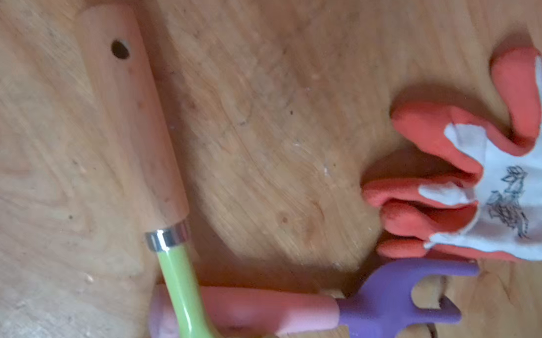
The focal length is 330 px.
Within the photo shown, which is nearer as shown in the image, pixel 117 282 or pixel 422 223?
pixel 117 282

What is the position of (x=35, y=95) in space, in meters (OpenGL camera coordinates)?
(-0.095, 0.028, -0.123)

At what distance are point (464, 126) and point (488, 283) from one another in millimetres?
142

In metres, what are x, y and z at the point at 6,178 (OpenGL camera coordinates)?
(-0.110, -0.003, -0.123)

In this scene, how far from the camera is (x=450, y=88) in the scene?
0.720 ft

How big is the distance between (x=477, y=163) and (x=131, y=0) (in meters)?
0.21

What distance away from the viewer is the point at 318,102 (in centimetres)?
18.2

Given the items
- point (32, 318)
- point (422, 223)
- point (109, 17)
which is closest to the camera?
point (109, 17)

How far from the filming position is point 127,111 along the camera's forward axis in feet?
0.38

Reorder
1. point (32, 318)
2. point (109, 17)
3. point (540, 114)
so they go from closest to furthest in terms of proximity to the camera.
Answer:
point (109, 17) < point (32, 318) < point (540, 114)

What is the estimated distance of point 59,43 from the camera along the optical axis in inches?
4.89

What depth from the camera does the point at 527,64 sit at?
22.2cm

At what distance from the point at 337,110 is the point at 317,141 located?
1.9cm

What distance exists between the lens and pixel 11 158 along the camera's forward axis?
12.3 centimetres

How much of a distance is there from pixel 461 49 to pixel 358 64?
0.07m

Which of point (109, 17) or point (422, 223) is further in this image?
point (422, 223)

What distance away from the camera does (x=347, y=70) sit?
0.19m

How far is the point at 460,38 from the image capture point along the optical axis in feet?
0.70

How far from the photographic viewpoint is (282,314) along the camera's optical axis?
0.17 metres

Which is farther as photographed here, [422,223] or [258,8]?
[422,223]

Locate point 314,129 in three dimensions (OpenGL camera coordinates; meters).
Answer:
(0.021, 0.019, -0.184)

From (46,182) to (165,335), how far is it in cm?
8.3

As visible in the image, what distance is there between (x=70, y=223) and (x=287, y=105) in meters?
0.12
